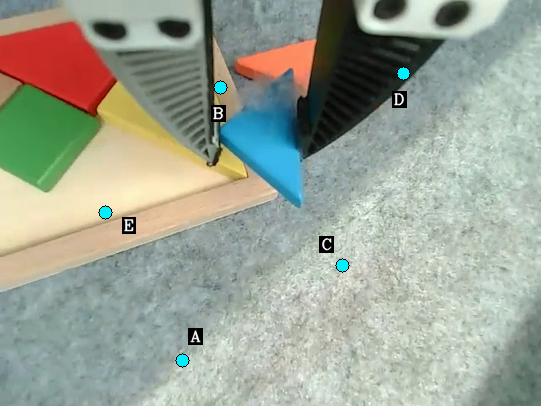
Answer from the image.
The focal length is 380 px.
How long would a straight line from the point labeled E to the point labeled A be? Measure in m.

0.063

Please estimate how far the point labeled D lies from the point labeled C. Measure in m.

0.082

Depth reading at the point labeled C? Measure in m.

0.150

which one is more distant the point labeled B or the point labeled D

point labeled B

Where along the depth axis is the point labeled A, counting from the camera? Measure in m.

0.134

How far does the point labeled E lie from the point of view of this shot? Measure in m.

0.149

